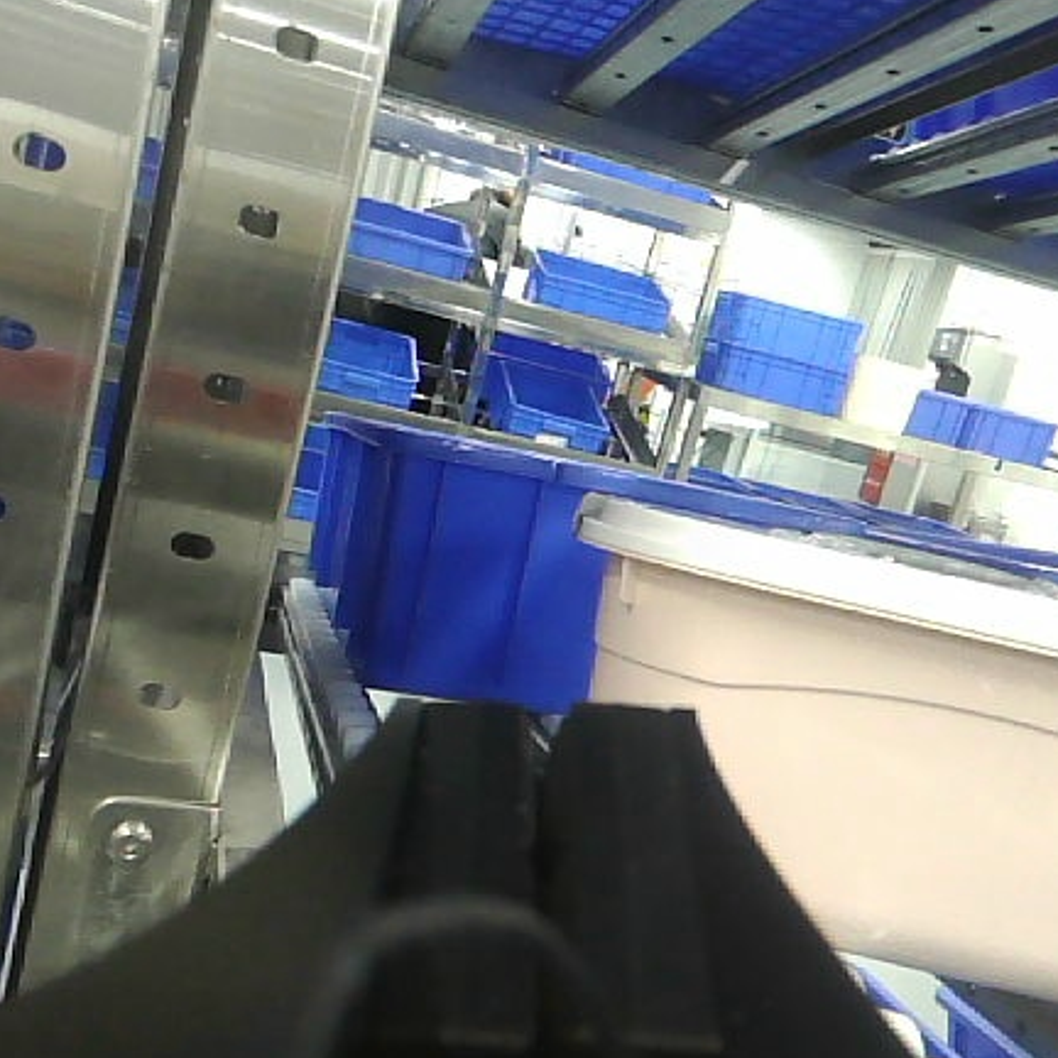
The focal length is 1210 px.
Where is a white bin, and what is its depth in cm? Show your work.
Location: (963, 777)
Edges: (888, 958), (973, 581)
Apparent span = √((973 − 888)² + (958 − 581)²) = 386 px
Physical span ≈ 15.3 cm
Distance = focal length × physical span / apparent span = 1210 × 15.3 / 386 = 48.0 cm
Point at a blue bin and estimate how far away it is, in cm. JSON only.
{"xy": [471, 566], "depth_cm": 79.3}
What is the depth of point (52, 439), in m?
0.35
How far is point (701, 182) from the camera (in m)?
1.12
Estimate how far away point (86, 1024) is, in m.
0.06
